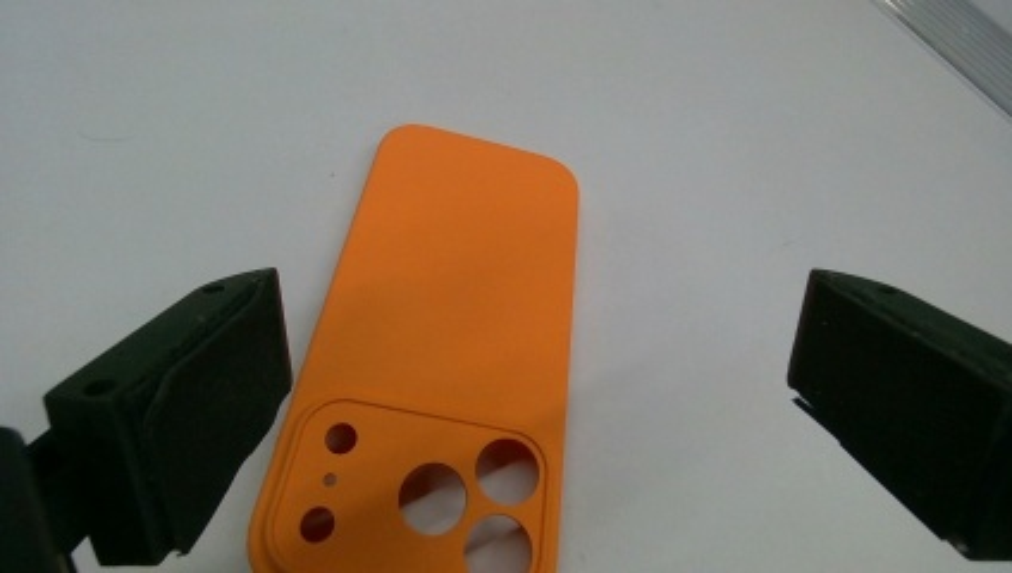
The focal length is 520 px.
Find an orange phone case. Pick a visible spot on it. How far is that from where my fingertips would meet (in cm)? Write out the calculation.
Where the fingertips would meet: pixel (552, 295), depth ≈ 11.2 cm
Orange phone case: pixel (447, 359), depth ≈ 15.0 cm
Ahead = object depth - fingertip depth = 15.0 - 11.2 = 3.8 cm
Right of the fingertips ≈ -2.7 cm
Down from the fingertips ≈ 1.9 cm
Straight-line distance = √(ahead² + right² + down²) = √(3.8² + (-2.7)² + 1.9²) = 5.0 cm
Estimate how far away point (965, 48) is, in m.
0.345
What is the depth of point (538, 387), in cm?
15.2
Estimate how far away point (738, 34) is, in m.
0.293
